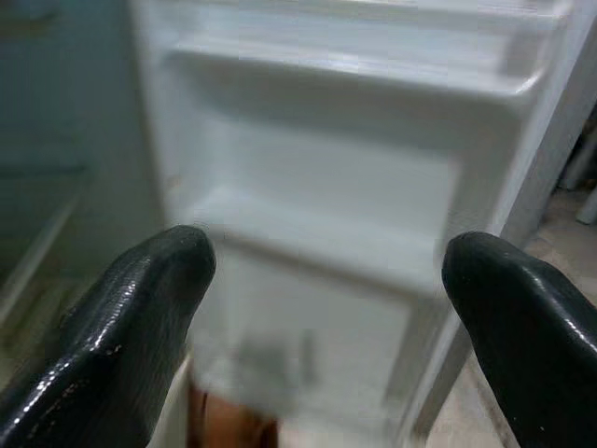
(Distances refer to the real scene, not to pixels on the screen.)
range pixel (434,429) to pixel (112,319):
98.4 centimeters
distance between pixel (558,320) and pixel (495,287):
1.7 centimeters
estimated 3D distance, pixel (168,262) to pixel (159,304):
1.0 centimeters
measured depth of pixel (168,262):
7.9 centimeters
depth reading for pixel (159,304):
7.2 centimeters
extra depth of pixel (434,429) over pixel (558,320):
80.4 centimeters
